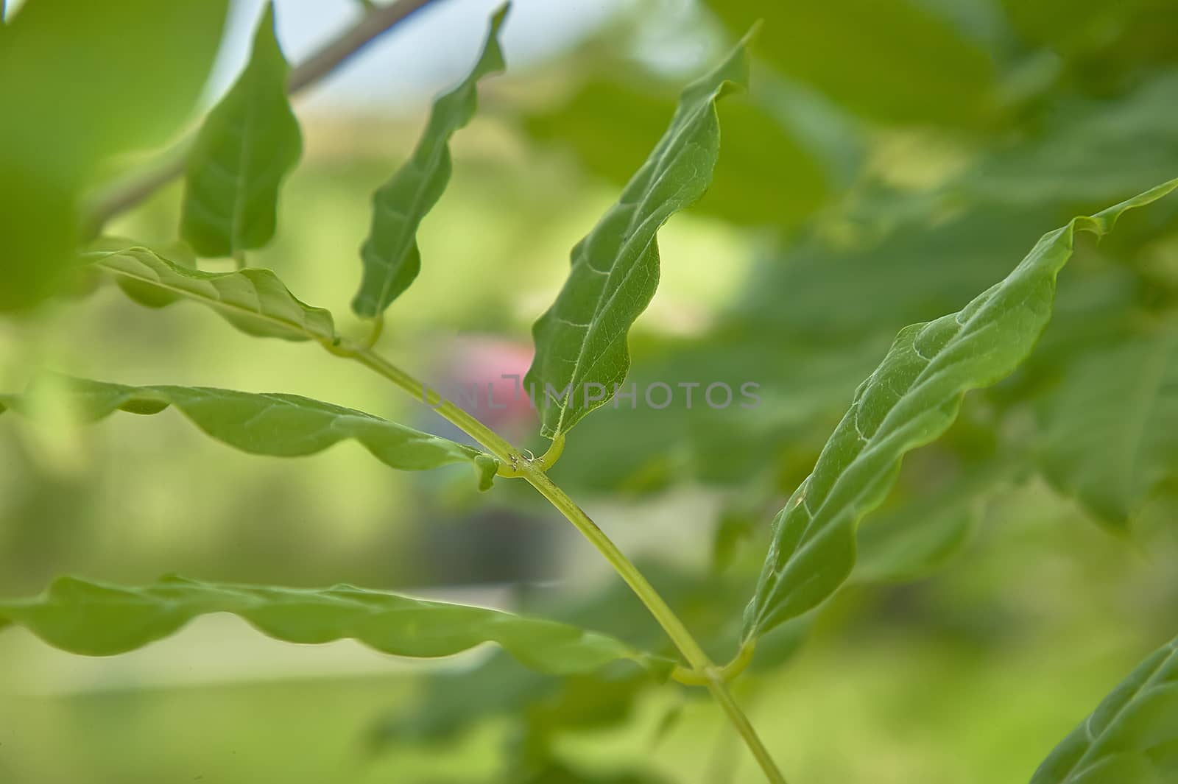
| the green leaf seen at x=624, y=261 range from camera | 0.283 m |
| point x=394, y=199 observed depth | 0.315 m |
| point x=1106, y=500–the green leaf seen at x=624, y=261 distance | 0.141 m |
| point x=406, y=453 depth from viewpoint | 0.267 m |
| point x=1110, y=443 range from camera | 0.369 m |
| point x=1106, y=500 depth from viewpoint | 0.359 m |
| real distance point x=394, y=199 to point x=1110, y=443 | 0.173 m |
